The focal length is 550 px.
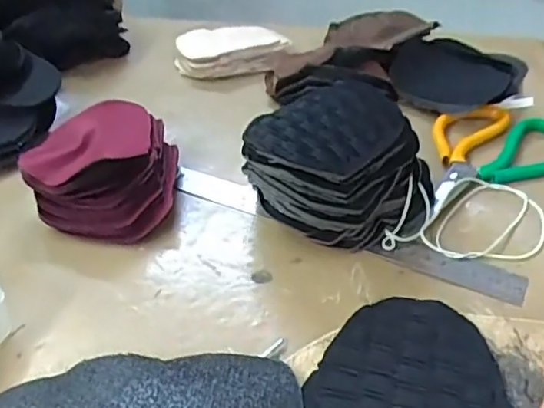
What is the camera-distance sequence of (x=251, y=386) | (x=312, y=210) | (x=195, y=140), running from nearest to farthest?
1. (x=251, y=386)
2. (x=312, y=210)
3. (x=195, y=140)

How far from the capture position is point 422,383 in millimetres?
261

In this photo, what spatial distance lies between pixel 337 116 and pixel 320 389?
173 millimetres

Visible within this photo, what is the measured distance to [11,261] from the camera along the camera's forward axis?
341 mm

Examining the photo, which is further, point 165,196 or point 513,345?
point 165,196

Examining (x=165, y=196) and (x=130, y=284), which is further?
(x=165, y=196)

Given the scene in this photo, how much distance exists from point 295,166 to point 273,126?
4.9 cm

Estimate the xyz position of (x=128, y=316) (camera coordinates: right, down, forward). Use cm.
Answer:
(-8.3, 6.5, 31.8)

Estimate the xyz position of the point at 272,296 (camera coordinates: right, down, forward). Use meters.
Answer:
(0.000, 0.056, 0.332)

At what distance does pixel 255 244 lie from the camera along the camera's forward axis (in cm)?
36.1

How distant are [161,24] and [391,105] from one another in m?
0.34

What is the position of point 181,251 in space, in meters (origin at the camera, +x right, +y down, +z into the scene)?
(-0.059, 0.031, 0.359)

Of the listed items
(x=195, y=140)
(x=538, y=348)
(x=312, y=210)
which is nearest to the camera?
(x=538, y=348)

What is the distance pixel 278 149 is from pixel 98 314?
0.14 m

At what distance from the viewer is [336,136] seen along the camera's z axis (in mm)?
341

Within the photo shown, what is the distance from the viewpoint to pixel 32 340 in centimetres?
30.2

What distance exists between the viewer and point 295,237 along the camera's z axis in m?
0.36

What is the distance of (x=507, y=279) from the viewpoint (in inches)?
13.38

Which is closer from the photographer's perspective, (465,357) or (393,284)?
(465,357)

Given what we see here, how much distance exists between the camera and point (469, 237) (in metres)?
0.37

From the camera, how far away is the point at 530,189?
0.41 metres

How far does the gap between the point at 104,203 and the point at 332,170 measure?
152 mm

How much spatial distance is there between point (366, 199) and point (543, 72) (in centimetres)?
33.9
